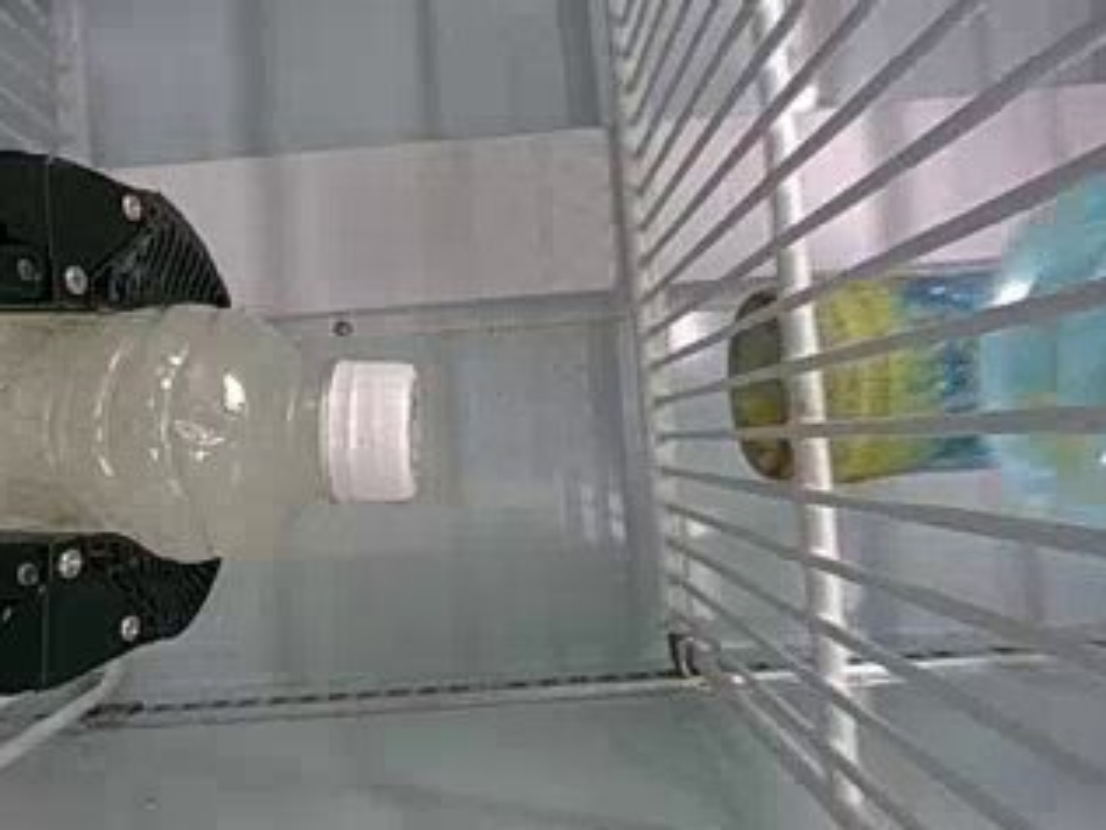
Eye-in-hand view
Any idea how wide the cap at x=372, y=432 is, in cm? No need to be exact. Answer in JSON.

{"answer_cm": 2}

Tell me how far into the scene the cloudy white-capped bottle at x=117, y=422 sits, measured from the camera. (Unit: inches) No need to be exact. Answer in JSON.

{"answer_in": 5}

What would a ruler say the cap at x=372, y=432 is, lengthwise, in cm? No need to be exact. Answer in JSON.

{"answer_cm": 3}

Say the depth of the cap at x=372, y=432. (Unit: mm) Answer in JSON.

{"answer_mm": 152}

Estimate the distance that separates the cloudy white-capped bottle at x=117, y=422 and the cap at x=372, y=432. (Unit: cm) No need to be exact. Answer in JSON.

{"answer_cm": 5}

